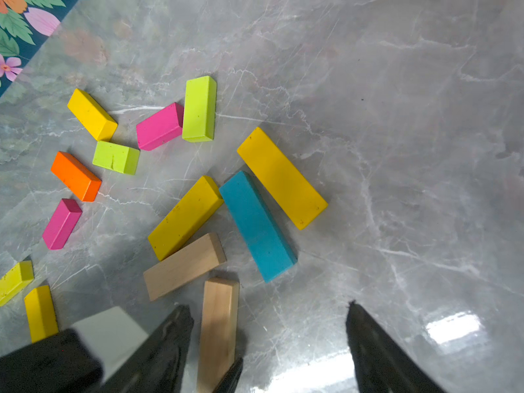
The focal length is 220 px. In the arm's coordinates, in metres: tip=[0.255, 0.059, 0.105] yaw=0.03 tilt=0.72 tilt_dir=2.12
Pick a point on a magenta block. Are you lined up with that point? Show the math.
Magenta block: at (158, 126)
Going straight down, the gripper lands at: (306, 274)
Gap right in the picture ≈ -0.156 m
Gap up in the picture ≈ 0.139 m
Picture right, in the arm's axes = (cos(yaw), sin(yaw)) = (cos(0.03), sin(0.03)) = (1.000, 0.030)
Picture up, in the arm's axes = (-sin(yaw), cos(yaw)) = (-0.030, 1.000)
Move = gap right * picture right + gap up * picture up = -0.156 * (1.000, 0.030) + 0.139 * (-0.030, 1.000) = (-0.160, 0.134) m
Goal = tip + move = (0.255, 0.059) + (-0.160, 0.134) = (0.095, 0.193) m
Distance to move = sqrt((-0.160)^2 + 0.134^2) = 0.209 m
Lined up (within 0.02 m)? 0.209 >= 0.02, so no
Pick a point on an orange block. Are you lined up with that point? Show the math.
Orange block: at (75, 176)
Going straight down, the gripper lands at: (306, 274)
Gap right in the picture ≈ -0.298 m
Gap up in the picture ≈ 0.097 m
Picture right, in the arm's axes = (cos(yaw), sin(yaw)) = (cos(0.03), sin(0.03)) = (1.000, 0.030)
Picture up, in the arm's axes = (-sin(yaw), cos(yaw)) = (-0.030, 1.000)
Move = gap right * picture right + gap up * picture up = -0.298 * (1.000, 0.030) + 0.097 * (-0.030, 1.000) = (-0.301, 0.088) m
Goal = tip + move = (0.255, 0.059) + (-0.301, 0.088) = (-0.046, 0.147) m
Distance to move = sqrt((-0.301)^2 + 0.088^2) = 0.314 m
Lined up (within 0.02 m)? 0.314 >= 0.02, so no
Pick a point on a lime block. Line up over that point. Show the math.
Lime block: at (198, 108)
Going straight down, the gripper lands at: (306, 274)
Gap right in the picture ≈ -0.103 m
Gap up in the picture ≈ 0.149 m
Picture right, in the arm's axes = (cos(yaw), sin(yaw)) = (cos(0.03), sin(0.03)) = (1.000, 0.030)
Picture up, in the arm's axes = (-sin(yaw), cos(yaw)) = (-0.030, 1.000)
Move = gap right * picture right + gap up * picture up = -0.103 * (1.000, 0.030) + 0.149 * (-0.030, 1.000) = (-0.107, 0.146) m
Goal = tip + move = (0.255, 0.059) + (-0.107, 0.146) = (0.148, 0.205) m
Distance to move = sqrt((-0.107)^2 + 0.146^2) = 0.181 m
Already lined up (within 0.02 m)? 0.181 >= 0.02, so no
